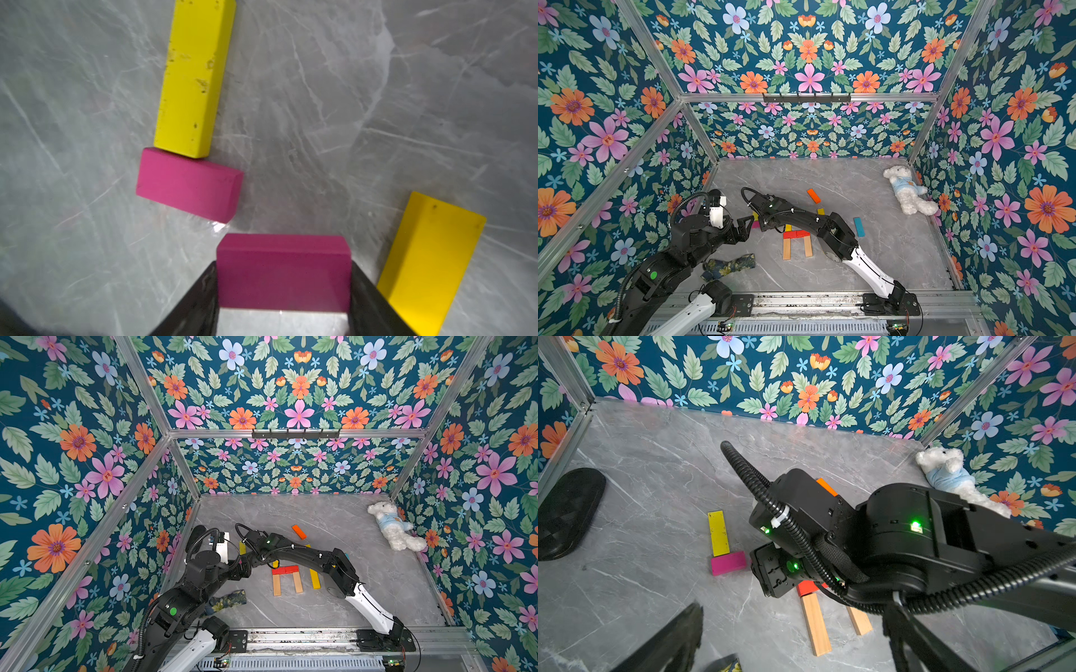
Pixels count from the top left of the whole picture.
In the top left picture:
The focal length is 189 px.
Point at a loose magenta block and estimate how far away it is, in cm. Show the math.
Position in the image: (189, 184)
Endpoints: (181, 210), (195, 159)
Span in the image = sqrt((195 - 181)**2 + (210 - 159)**2) = 53 px
Physical span ~ 3.0 cm
Distance from the camera = focal length * physical span / span in the image = 189 * 3.0 / 53 = 10.7 cm
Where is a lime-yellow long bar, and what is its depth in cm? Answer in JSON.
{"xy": [192, 79], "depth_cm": 10.6}
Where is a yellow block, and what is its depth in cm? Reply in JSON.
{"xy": [430, 262], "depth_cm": 9.7}
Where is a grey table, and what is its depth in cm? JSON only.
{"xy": [334, 116], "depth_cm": 11.1}
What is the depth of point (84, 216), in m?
0.138
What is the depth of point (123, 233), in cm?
13.5
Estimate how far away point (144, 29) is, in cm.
12.2
